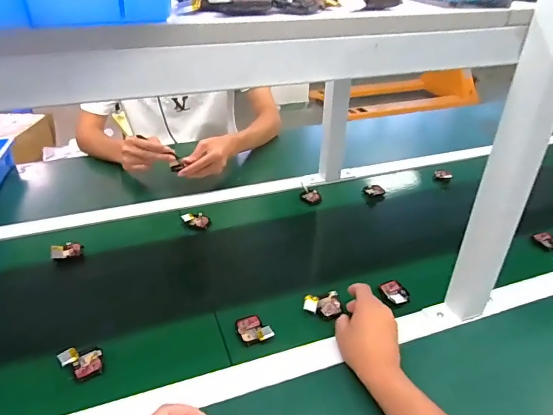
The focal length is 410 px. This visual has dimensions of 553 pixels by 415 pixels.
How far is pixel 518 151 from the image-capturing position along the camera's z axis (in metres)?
0.477

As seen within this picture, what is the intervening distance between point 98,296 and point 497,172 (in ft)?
2.158

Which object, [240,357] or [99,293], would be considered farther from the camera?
[99,293]

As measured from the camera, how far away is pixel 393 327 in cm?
53.9

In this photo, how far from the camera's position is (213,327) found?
587mm

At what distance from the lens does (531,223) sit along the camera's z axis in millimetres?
1976

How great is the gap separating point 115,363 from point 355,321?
0.315 m

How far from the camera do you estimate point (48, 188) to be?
101.0 centimetres

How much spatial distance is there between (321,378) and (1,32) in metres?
0.461

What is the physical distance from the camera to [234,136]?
3.013 feet

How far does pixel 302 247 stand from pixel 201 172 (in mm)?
268

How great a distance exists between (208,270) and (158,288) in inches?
4.13

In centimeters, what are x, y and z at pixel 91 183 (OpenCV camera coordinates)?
(-48.2, -6.2, 106.2)

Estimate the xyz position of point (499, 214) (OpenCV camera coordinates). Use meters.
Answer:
(0.279, 0.008, 0.522)

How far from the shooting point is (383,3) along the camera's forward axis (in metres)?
0.386

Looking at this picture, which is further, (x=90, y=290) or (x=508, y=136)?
(x=90, y=290)

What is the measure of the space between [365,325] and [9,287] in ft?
1.799

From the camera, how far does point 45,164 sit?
99.6cm

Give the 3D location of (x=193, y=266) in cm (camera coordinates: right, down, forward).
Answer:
(-16.9, 11.9, 83.7)

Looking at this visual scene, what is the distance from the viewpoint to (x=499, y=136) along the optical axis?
0.489 meters

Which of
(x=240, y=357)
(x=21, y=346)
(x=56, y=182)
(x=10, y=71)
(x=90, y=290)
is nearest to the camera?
(x=10, y=71)

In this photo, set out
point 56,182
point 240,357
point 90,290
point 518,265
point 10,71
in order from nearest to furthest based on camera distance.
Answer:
point 10,71
point 240,357
point 90,290
point 518,265
point 56,182
